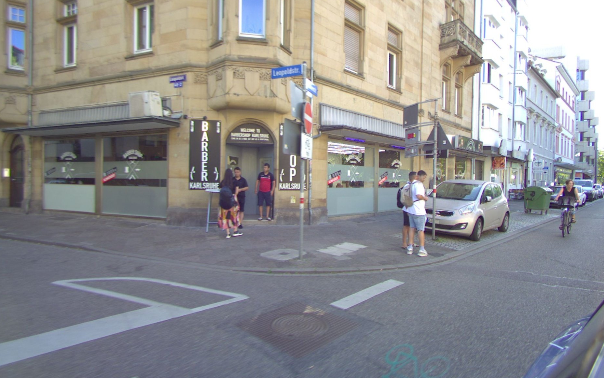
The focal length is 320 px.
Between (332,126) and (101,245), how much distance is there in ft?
22.4

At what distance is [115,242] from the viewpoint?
25.1ft

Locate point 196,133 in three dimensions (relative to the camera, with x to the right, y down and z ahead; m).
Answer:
(-3.09, -1.55, 9.39)

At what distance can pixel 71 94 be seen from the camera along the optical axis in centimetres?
1133

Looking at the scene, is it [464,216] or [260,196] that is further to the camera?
[260,196]

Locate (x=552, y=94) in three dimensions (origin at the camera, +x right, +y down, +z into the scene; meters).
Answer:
(28.68, -10.37, 36.99)

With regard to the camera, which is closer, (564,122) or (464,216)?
(464,216)

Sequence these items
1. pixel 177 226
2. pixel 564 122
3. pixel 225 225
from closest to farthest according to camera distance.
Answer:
pixel 225 225, pixel 177 226, pixel 564 122

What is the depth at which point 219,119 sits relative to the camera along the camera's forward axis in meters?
9.52

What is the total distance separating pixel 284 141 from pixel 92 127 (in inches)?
301

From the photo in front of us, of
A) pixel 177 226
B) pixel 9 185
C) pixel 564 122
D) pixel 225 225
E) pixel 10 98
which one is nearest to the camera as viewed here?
pixel 225 225

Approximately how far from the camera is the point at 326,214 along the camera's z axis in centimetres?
1063

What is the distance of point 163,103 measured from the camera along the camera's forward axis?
9.61 meters

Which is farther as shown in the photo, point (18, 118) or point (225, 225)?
point (18, 118)

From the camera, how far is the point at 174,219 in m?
9.58

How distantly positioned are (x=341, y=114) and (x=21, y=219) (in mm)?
11412

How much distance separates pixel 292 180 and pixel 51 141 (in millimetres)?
9848

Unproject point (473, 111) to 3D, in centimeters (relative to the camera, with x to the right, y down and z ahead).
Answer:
(1059, -458, 1993)

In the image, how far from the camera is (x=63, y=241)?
25.2 ft

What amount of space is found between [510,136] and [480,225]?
20.5 metres

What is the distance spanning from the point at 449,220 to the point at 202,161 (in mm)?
7086

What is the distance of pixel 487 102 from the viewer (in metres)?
20.9

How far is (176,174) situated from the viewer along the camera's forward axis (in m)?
9.61
